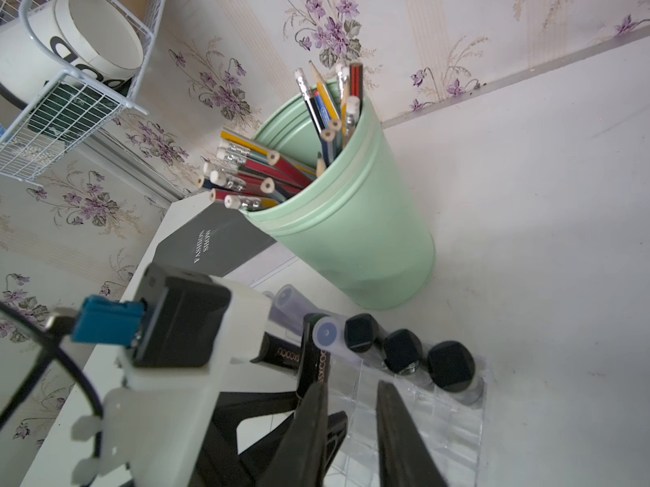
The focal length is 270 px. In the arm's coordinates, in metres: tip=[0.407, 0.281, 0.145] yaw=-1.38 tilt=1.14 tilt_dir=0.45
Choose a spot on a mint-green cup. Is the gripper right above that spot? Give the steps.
Mint-green cup: pixel (350, 225)
Where the gripper would land: (439, 423)
Offset right in the picture ≈ -0.011 m
Offset up in the picture ≈ 0.090 m
Picture right, in the arm's axes = (cos(yaw), sin(yaw)) = (cos(-1.38), sin(-1.38)) = (0.190, -0.982)
Picture up, in the arm's axes = (-sin(yaw), cos(yaw)) = (0.982, 0.190)
Move = offset right * picture right + offset up * picture up = -0.011 * (0.190, -0.982) + 0.090 * (0.982, 0.190) = (0.086, 0.028) m
Target = tip + move = (0.407, 0.281) + (0.086, 0.028) = (0.493, 0.309) m
Distance to move = sqrt(0.086^2 + 0.028^2) = 0.090 m
Lined up (within 0.02 m)? 0.090 >= 0.02, so no
